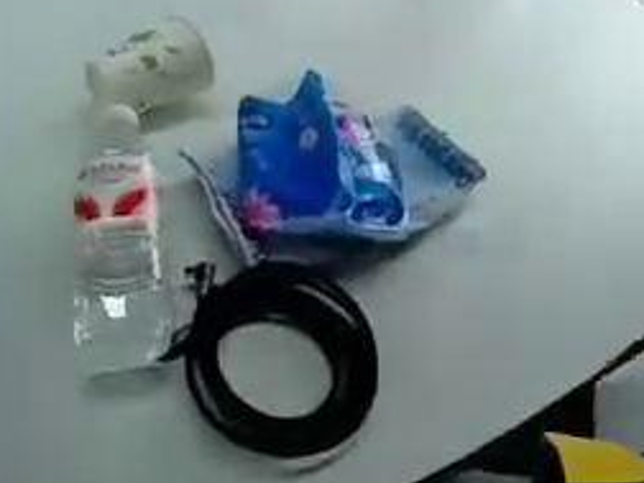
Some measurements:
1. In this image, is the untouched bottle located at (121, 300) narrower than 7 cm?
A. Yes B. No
A. Yes
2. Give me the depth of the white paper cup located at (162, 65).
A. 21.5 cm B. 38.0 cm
B. 38.0 cm
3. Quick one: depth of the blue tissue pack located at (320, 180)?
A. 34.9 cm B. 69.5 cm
A. 34.9 cm
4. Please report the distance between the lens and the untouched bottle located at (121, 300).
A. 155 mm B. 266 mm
B. 266 mm
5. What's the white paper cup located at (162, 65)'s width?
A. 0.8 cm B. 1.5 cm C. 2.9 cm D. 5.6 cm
D. 5.6 cm
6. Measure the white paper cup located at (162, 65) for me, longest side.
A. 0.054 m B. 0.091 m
B. 0.091 m
